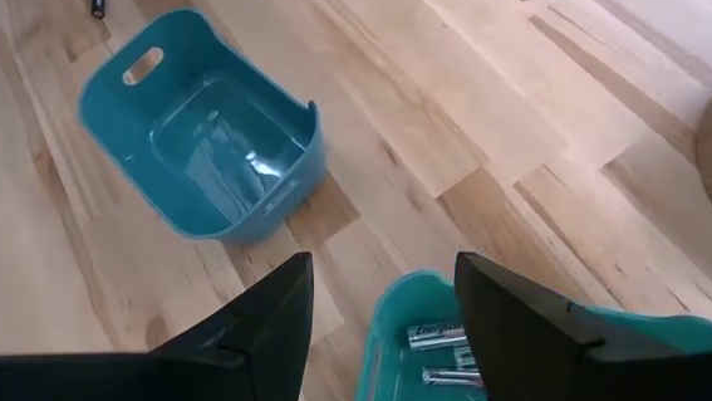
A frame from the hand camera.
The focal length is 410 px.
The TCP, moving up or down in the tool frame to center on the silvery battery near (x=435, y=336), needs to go 9.3cm down.
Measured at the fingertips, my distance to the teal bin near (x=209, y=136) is 23.4cm.
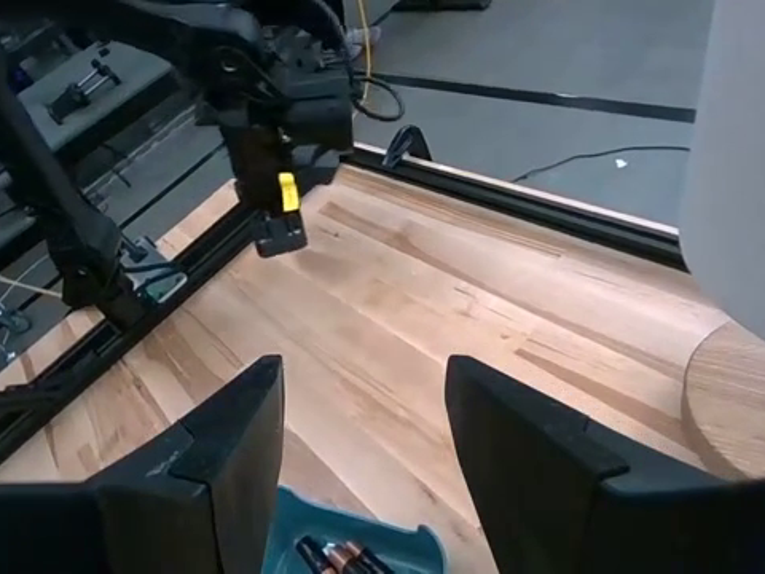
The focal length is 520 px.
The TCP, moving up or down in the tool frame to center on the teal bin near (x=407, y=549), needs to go 24.4cm down.
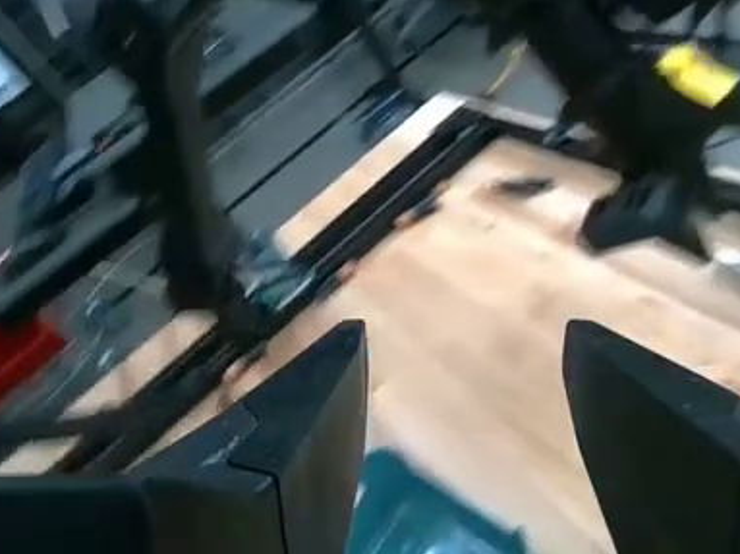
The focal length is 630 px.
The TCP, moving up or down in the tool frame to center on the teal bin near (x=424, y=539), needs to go 29.9cm down.
